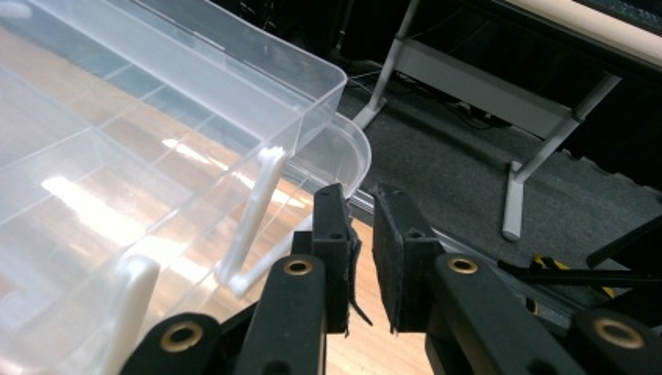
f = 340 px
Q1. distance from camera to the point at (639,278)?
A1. About 97 cm

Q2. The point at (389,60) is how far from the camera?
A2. About 145 cm

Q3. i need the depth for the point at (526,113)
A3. About 135 cm

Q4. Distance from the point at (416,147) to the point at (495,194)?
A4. About 40 cm

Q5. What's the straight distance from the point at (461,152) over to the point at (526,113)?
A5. About 34 cm

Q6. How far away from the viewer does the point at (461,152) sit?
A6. About 161 cm

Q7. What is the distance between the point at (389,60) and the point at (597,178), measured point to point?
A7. About 127 cm

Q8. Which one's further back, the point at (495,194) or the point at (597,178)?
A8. The point at (597,178)

